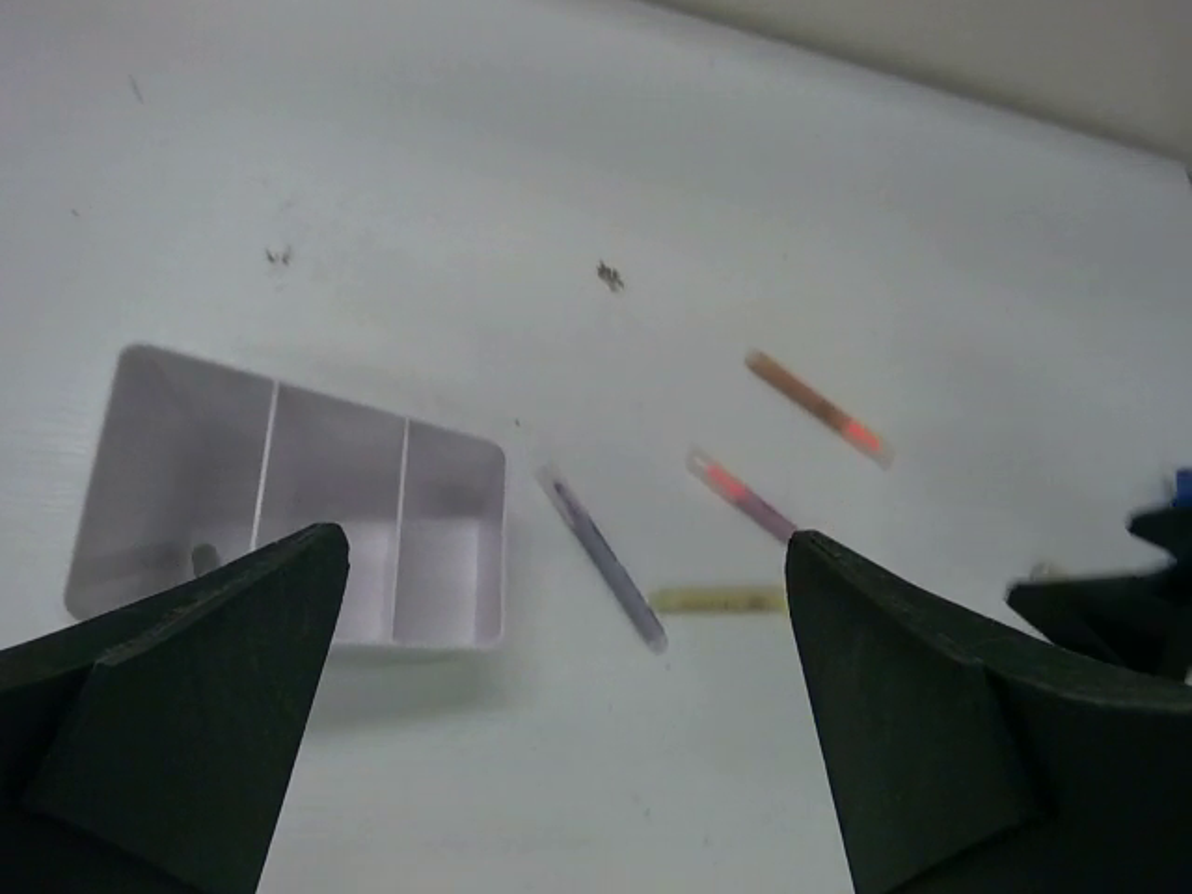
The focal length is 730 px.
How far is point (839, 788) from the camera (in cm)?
11.8
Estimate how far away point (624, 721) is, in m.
0.378
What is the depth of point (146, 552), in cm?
27.3
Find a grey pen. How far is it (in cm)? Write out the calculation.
Position in the image: (555, 488)
Edge pixels: (543, 467), (664, 649)
Size in the image = √((664 − 543)² + (649 − 467)²) = 219 px
True size ≈ 12.0 cm
Distance from the camera = focal length × true size ÷ size in the image = 730 × 12.0 ÷ 219 = 40.0 cm
